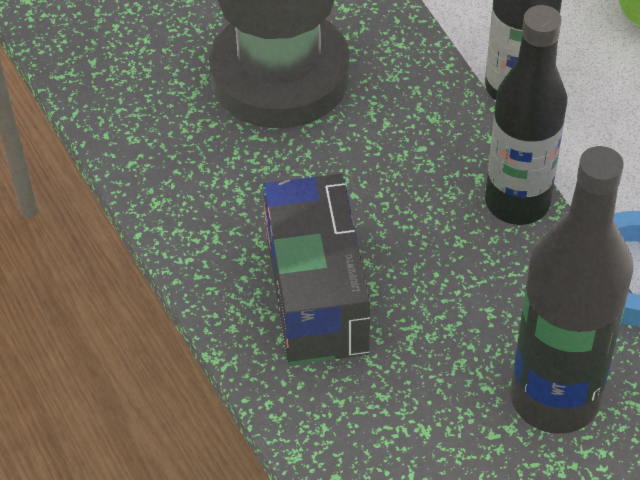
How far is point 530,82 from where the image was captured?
1316mm

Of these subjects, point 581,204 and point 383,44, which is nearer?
point 581,204

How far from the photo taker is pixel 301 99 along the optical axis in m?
1.50

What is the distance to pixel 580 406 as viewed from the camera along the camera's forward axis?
1285mm

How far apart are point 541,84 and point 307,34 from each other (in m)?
0.26

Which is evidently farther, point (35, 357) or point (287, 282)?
point (35, 357)

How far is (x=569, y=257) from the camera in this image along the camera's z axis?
115.3cm

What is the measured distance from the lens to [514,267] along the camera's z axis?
141.8 centimetres

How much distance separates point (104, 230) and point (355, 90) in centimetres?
112.9

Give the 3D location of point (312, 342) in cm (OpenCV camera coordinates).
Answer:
(-0.6, 8.5, 133.5)

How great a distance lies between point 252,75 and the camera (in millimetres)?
1511

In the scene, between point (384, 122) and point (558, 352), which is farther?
point (384, 122)

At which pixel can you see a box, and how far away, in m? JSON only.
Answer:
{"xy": [317, 269], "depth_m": 1.321}

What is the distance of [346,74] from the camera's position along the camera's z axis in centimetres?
152.3

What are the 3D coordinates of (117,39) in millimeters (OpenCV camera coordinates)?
(-201, -199, 1593)

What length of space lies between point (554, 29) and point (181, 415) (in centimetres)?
125.9

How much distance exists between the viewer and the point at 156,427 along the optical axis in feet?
7.80

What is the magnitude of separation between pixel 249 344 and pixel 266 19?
28.8 cm
